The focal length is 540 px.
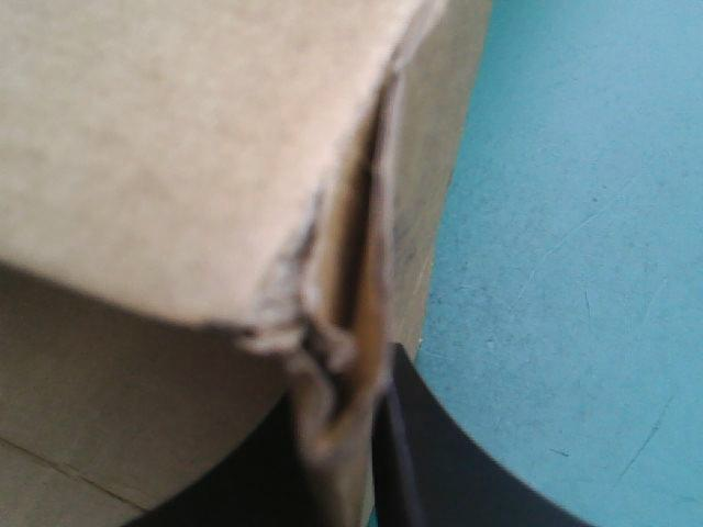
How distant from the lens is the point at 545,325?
0.239m

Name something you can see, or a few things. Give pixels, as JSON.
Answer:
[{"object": "box", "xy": [166, 143]}]

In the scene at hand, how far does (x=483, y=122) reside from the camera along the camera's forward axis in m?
0.299

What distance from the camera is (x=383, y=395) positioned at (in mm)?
95

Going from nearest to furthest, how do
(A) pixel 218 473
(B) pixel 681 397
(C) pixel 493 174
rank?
(A) pixel 218 473, (B) pixel 681 397, (C) pixel 493 174

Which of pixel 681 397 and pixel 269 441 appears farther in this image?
pixel 681 397

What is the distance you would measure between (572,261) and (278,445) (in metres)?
0.210

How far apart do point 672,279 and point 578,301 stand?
4.4cm

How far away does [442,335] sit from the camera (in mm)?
240

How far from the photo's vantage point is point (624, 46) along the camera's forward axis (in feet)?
1.044

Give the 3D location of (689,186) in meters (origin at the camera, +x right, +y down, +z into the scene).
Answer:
(0.166, -0.025, 0.269)

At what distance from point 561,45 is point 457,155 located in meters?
0.103

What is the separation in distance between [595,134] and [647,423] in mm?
148

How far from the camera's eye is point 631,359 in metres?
0.229

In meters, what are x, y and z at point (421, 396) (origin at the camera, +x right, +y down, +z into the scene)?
(0.012, 0.027, 0.094)

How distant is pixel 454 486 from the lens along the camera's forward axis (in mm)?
68

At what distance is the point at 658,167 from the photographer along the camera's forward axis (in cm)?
27.6

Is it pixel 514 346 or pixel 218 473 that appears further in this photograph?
pixel 514 346
